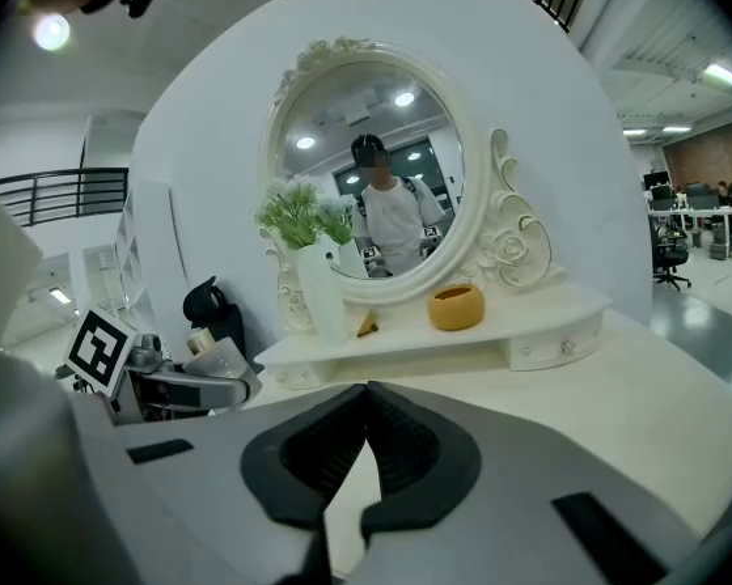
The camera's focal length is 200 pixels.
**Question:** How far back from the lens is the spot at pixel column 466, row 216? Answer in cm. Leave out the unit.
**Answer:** 32

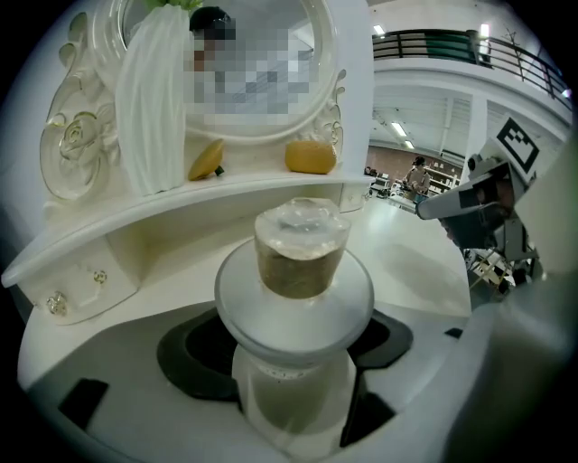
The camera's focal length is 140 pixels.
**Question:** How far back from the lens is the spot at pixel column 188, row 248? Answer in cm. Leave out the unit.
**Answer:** 17

